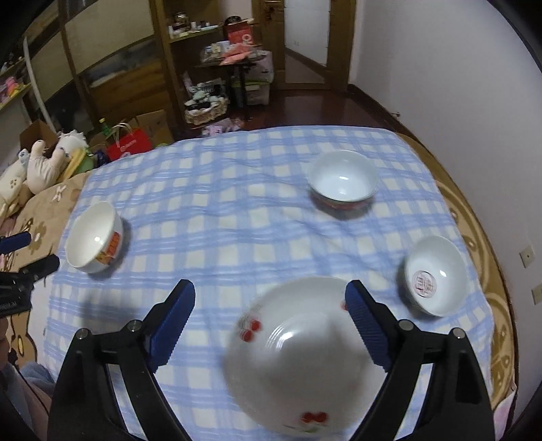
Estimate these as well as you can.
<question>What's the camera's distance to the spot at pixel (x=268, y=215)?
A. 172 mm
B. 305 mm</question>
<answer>B.</answer>
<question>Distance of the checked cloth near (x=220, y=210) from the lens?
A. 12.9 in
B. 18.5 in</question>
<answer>A.</answer>
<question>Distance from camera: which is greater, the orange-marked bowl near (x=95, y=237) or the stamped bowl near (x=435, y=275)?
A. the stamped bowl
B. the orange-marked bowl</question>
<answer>B.</answer>
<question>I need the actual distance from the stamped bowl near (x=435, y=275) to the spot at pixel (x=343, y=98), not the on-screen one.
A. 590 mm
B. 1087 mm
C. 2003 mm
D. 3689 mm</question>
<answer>C.</answer>
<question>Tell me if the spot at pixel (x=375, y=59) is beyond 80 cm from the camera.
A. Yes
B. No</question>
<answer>A.</answer>
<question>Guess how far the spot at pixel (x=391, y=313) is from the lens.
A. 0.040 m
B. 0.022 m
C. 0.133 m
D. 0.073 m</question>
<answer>D.</answer>
